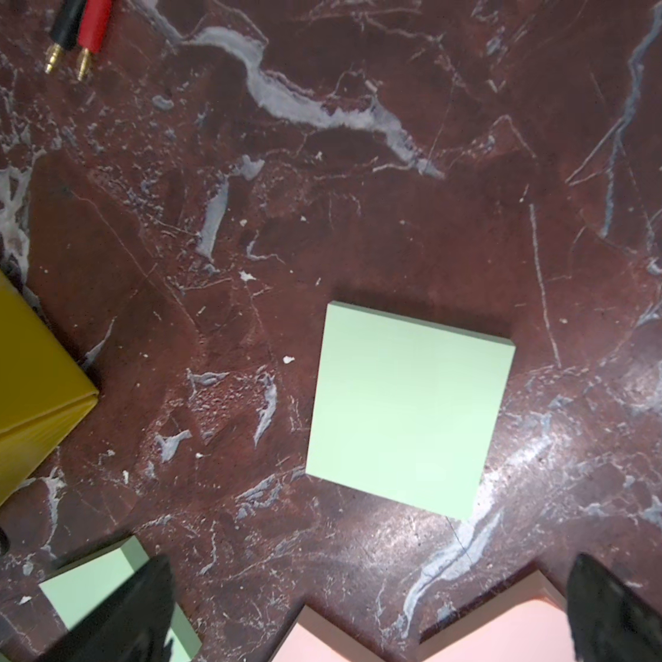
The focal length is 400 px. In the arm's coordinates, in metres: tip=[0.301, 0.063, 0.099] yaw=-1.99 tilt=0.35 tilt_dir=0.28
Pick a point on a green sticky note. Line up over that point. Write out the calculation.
Green sticky note: pixel (411, 381)
Spot straight below the gripper: (414, 434)
Gap right in the image ≈ -0.001 m
Gap up in the image ≈ 0.022 m
Image right, in the arm's axes = (cos(yaw), sin(yaw)) = (cos(-1.99), sin(-1.99)) = (-0.407, -0.913)
Image up, in the arm's axes = (-sin(yaw), cos(yaw)) = (0.913, -0.407)
Move = gap right * image right + gap up * image up = -0.001 * (-0.407, -0.913) + 0.022 * (0.913, -0.407) = (0.020, -0.008) m
New position = tip + move = (0.301, 0.063) + (0.020, -0.008) = (0.321, 0.055) m
Length of the move = sqrt(0.020^2 + (-0.008)^2) = 0.022 m
Lined up to begin with (within 0.02 m)? 0.022 >= 0.02, so no
